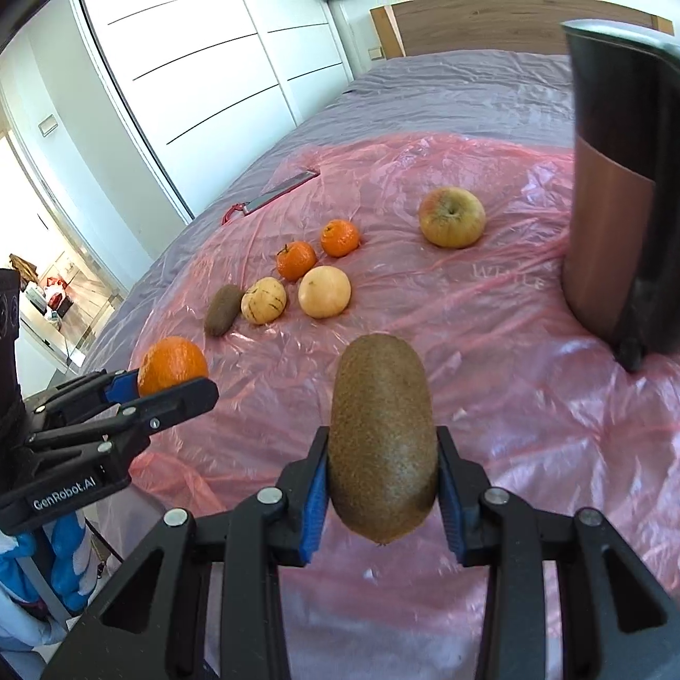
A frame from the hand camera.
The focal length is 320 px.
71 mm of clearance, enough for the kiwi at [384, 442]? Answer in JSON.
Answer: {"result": true}
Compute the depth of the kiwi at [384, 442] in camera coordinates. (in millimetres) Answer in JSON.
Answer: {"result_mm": 88}
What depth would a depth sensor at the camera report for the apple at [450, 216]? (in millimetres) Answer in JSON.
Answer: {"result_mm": 290}
